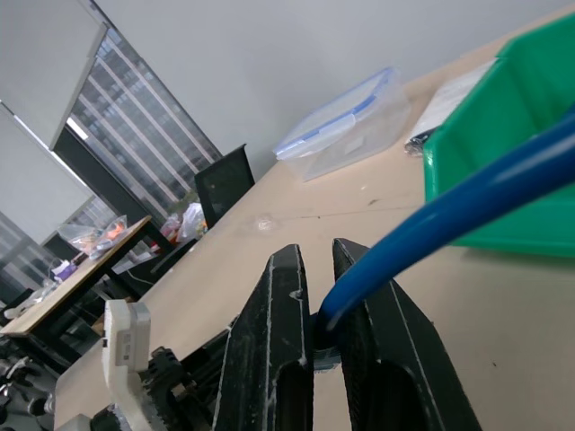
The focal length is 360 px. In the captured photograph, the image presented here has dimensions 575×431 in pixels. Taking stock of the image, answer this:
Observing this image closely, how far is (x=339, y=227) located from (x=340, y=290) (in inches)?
11.79

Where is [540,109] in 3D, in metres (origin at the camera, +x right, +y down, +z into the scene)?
(0.184, -0.076, 0.250)

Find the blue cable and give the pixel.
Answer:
(466, 203)

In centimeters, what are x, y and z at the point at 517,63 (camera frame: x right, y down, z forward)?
(16.8, -10.9, 25.0)

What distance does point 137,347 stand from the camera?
195 millimetres

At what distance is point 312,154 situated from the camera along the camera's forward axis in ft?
1.65

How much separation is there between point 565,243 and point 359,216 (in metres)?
0.20

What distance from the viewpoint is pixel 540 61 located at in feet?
0.80

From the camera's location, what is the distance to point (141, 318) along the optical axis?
0.20m

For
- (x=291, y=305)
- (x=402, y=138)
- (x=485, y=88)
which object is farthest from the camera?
(x=402, y=138)

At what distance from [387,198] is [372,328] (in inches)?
11.59

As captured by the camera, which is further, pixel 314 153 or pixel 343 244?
pixel 314 153

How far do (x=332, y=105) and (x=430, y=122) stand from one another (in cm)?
22.5

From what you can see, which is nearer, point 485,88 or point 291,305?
point 291,305

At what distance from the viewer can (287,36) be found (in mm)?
819

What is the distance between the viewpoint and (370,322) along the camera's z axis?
63 millimetres

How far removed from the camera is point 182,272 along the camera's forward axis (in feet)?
2.05

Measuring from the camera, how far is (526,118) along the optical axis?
249 millimetres
